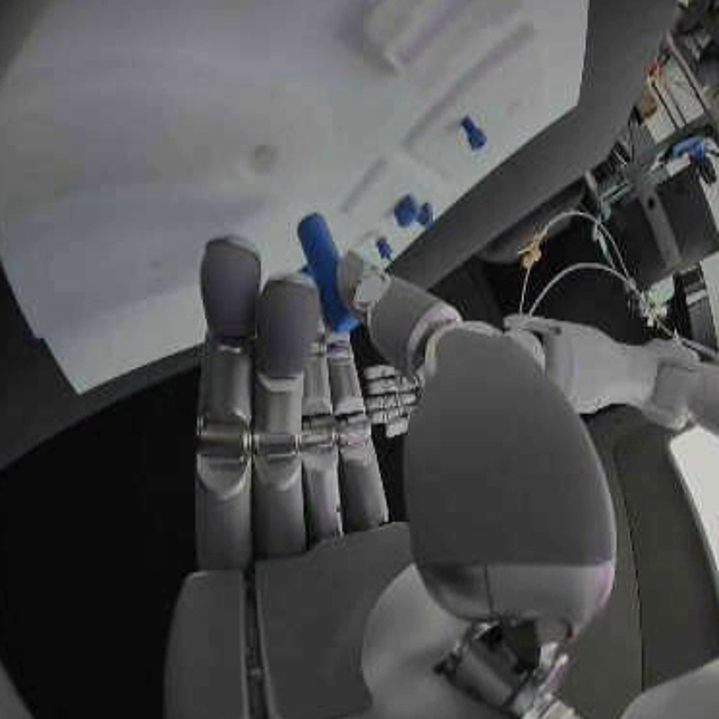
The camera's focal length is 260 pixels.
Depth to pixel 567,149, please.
Approximately 0.271 meters
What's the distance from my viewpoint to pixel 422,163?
Approximately 0.190 meters
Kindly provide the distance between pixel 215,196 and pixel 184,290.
Approximately 0.078 meters
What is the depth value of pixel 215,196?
Approximately 0.118 meters
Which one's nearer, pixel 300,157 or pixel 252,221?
Pixel 300,157
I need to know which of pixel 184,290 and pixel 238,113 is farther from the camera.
Pixel 184,290
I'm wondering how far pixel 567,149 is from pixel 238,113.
Approximately 0.445 meters
